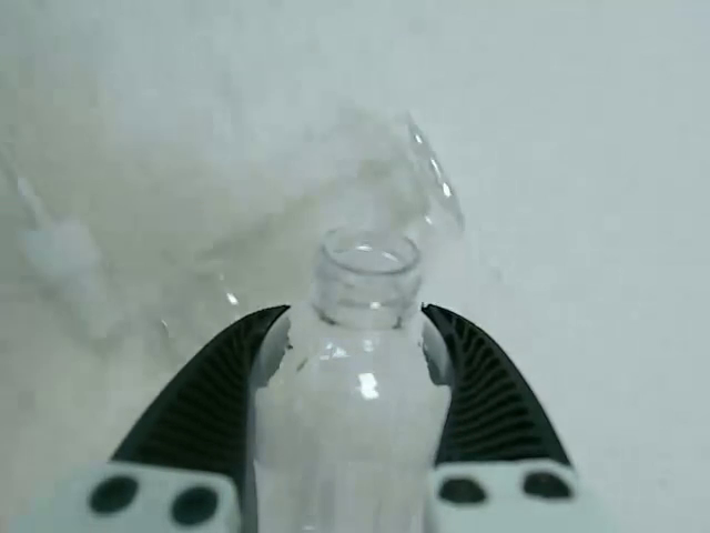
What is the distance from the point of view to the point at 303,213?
0.19 metres

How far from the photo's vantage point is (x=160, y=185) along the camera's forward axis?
0.598ft

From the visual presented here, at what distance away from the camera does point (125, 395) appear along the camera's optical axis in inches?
7.59

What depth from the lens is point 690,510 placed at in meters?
0.21

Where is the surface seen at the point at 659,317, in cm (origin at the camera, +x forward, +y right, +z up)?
(20.2, 11.8, -2.0)

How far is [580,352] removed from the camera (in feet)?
0.66

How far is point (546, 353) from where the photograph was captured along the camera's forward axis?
19.9 centimetres

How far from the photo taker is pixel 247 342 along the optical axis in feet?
0.38

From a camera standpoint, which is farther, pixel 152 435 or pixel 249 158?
pixel 249 158

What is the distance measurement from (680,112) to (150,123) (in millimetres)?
197

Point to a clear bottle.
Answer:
(353, 389)

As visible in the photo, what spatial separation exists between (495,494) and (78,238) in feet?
0.56

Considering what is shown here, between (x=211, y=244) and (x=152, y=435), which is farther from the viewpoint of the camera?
(x=211, y=244)

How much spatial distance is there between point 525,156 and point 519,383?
0.11 m

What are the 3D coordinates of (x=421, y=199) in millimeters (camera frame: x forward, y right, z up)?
(189, 21, 25)

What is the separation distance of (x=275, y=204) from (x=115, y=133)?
61mm

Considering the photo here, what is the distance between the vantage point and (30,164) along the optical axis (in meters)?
0.18

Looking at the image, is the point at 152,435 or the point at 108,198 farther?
the point at 108,198
